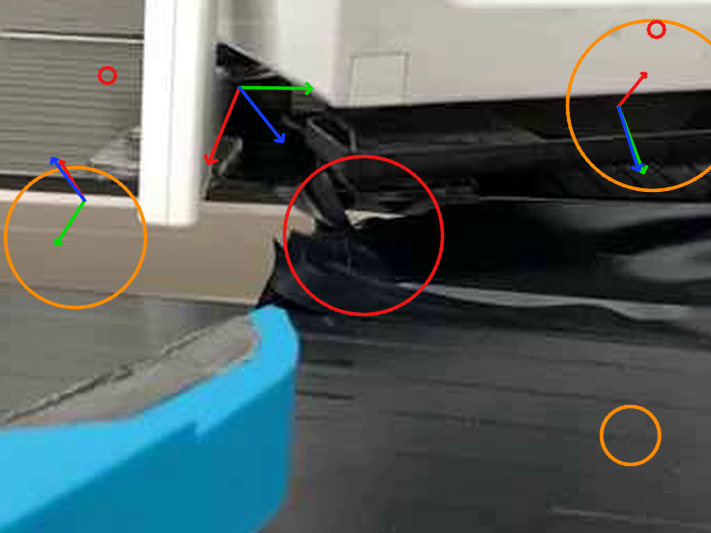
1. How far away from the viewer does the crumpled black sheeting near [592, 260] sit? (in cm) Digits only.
35.0
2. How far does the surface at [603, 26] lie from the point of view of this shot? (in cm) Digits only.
31.9
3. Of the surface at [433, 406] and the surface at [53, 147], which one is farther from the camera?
surface at [53, 147]
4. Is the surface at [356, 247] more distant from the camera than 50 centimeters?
No.
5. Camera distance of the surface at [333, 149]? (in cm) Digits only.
29.2
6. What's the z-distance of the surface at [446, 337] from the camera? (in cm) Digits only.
27.5
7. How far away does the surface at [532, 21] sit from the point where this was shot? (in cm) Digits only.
30.6
